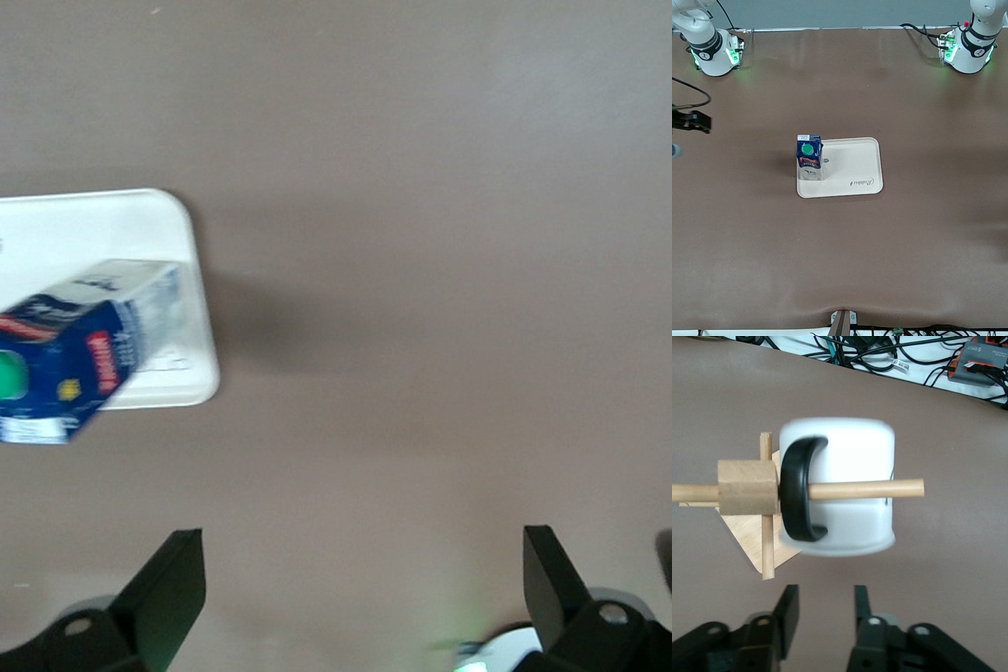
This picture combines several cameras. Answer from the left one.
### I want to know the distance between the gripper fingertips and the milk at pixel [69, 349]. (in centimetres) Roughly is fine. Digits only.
29

